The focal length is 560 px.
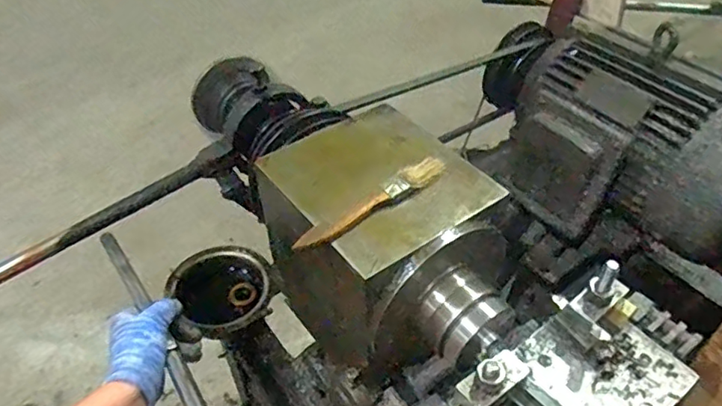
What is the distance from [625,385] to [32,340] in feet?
5.187

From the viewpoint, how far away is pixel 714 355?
1.850ft

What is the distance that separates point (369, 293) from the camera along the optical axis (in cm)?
43.5

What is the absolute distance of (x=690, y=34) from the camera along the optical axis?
4.178ft

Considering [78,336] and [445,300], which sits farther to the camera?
[78,336]

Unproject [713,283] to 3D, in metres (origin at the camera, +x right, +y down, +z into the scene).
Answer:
(0.493, 0.113, 0.781)

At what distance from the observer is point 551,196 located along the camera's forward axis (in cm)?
62.9

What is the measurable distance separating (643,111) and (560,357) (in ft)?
0.996

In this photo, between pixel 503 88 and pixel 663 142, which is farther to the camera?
pixel 503 88

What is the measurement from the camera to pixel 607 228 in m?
0.704

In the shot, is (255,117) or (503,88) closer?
(255,117)

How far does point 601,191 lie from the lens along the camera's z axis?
615 mm

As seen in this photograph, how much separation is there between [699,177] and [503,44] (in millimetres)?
321

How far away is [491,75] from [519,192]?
20.4 cm

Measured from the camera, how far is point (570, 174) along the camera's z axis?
60.9 cm

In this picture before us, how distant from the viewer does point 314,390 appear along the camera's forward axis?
0.682 meters

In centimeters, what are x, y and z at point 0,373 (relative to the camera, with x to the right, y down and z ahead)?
(-95.4, 45.1, 149.5)

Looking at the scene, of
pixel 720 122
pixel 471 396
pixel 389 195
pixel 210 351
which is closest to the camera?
pixel 471 396

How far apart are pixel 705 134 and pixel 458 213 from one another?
31.1 centimetres

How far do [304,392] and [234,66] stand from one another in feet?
1.323

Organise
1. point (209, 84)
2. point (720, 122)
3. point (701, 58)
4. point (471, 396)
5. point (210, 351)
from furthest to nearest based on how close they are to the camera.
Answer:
point (210, 351), point (701, 58), point (209, 84), point (720, 122), point (471, 396)

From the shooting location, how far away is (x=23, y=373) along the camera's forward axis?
4.956ft

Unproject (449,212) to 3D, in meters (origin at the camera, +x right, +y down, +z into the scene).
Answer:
(0.073, 0.008, 0.464)
